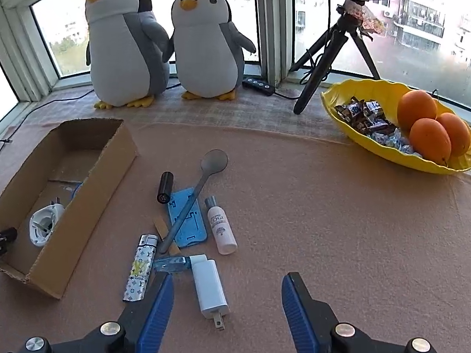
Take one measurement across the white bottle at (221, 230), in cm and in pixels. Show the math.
Real size: about 6.1 cm
Edge pixels: (212, 203), (230, 254)
Size in the image = sqrt((230 - 212)^2 + (254 - 203)^2) = 54 px
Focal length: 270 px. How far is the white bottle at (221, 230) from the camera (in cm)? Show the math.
Depth = focal length * real size / size in the image = 270 * 6.1 / 54 = 30.5 cm
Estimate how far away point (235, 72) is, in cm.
42.7
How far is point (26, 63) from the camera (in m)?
0.543
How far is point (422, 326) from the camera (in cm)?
20.3
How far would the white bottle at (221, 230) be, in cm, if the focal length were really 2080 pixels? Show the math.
Depth = focal length * real size / size in the image = 2080 * 6.1 / 54 = 235.0 cm
